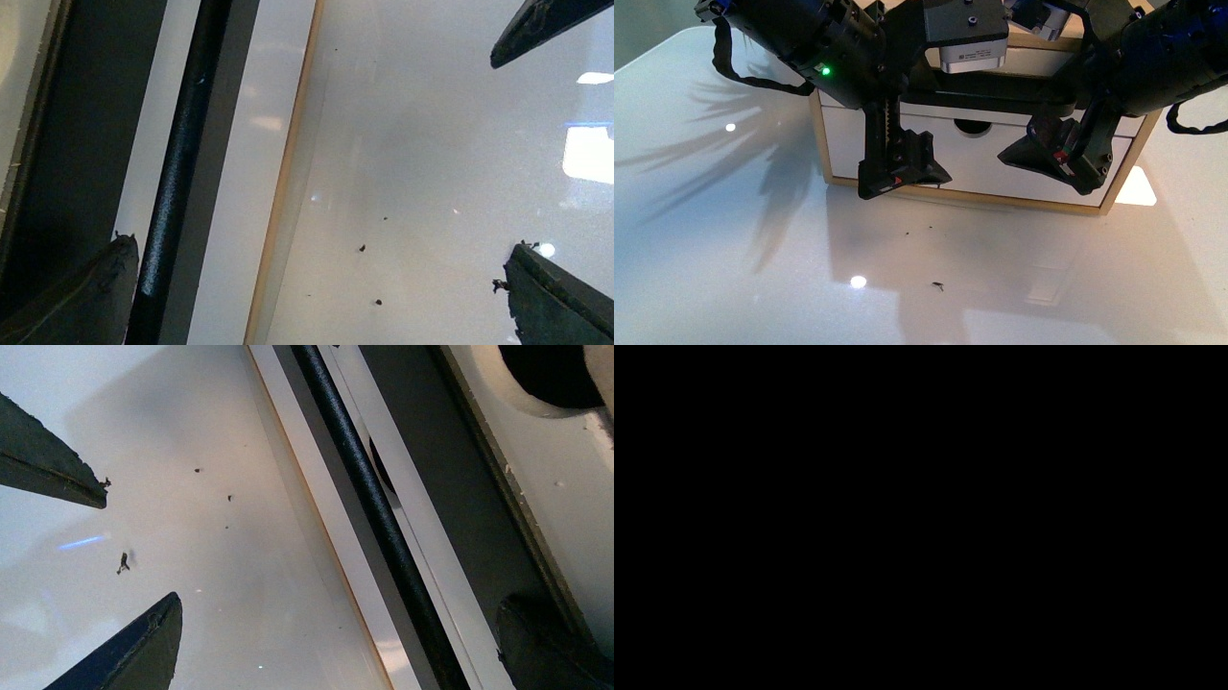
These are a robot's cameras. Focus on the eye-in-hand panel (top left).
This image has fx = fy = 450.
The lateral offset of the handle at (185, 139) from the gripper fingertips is 2.7 cm to the left.
